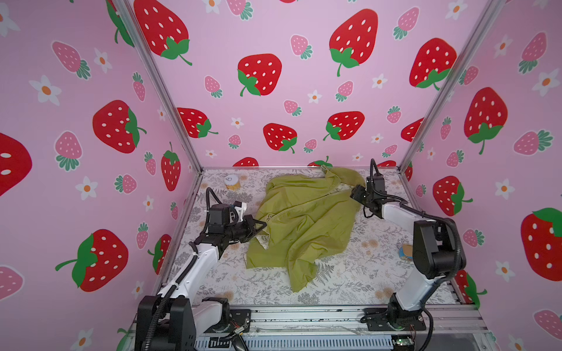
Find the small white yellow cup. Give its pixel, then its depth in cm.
(231, 182), 110.6 cm
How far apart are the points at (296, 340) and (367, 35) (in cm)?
110.9
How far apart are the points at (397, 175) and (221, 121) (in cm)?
99.8
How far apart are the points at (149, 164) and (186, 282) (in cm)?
58.2
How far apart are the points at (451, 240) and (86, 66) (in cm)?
104.7
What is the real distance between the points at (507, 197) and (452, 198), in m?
0.228
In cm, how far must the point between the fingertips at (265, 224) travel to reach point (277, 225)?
6.4
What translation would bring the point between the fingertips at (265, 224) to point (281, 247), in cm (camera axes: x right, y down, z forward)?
5.8, 11.3, 7.4
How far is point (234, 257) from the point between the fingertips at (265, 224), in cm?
22.4
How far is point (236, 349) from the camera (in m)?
0.677
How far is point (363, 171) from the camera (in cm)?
123.7
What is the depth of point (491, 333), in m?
0.728
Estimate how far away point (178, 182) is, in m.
1.054
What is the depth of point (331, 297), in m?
0.809
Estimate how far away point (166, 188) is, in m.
0.972
